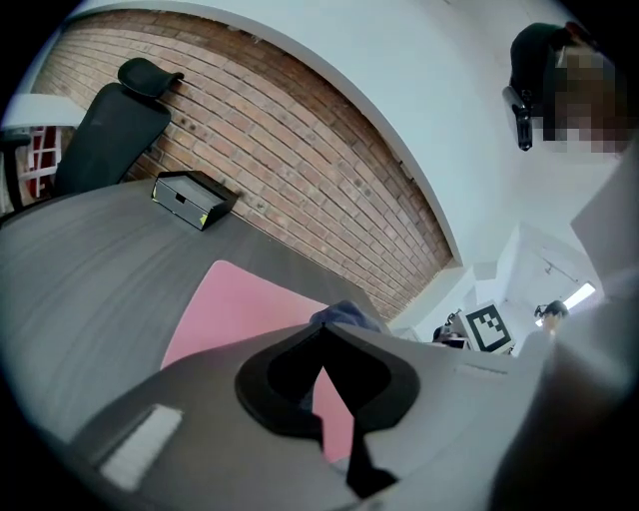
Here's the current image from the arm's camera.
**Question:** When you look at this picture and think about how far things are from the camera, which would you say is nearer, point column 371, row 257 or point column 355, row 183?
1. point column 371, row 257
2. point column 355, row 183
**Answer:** 2

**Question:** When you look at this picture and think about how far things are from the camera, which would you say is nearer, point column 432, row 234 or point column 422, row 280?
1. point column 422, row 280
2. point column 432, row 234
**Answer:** 2

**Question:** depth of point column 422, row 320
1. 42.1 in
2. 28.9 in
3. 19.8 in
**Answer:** 1

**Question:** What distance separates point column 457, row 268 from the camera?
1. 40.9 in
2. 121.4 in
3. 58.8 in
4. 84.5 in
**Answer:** 1

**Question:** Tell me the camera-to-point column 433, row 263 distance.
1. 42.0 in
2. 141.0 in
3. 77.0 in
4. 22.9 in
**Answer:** 1

